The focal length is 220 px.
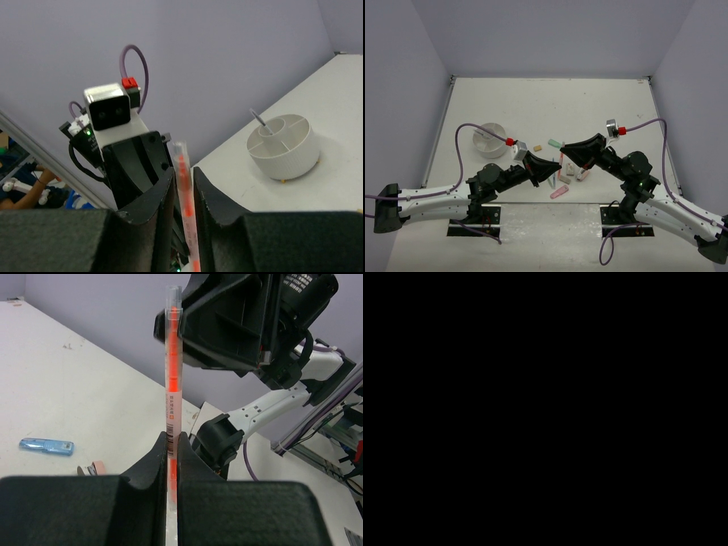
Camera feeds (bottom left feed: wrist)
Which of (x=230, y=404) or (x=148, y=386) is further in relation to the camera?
(x=230, y=404)

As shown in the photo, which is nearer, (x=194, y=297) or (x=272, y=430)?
(x=194, y=297)

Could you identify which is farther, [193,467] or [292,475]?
[292,475]

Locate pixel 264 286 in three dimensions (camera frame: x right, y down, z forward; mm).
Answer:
(58, -91, 159)

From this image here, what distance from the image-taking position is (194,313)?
115 mm

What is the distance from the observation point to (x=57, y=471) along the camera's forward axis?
377 mm

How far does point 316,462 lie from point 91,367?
85.9cm

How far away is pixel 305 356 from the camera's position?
0.299 meters

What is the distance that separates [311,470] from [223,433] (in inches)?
21.04

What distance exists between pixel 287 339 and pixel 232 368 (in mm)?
147

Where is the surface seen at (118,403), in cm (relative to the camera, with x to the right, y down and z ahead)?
(-17.4, -2.1, 57.6)

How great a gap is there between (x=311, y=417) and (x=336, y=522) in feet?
1.013

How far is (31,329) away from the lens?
2.079 ft

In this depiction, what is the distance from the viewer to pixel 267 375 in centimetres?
29.2

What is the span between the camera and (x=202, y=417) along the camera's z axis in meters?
0.696

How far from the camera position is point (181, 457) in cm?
9.7

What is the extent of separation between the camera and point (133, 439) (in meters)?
0.510

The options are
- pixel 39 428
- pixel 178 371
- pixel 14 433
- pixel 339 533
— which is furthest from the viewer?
pixel 339 533

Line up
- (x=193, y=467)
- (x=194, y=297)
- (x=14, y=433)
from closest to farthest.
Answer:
(x=193, y=467), (x=194, y=297), (x=14, y=433)

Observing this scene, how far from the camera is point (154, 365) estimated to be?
75.6 cm

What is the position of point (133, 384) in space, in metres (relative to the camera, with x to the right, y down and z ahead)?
(-0.157, -0.083, 0.669)

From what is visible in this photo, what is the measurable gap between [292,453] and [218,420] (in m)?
0.497

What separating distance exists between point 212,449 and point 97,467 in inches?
8.46
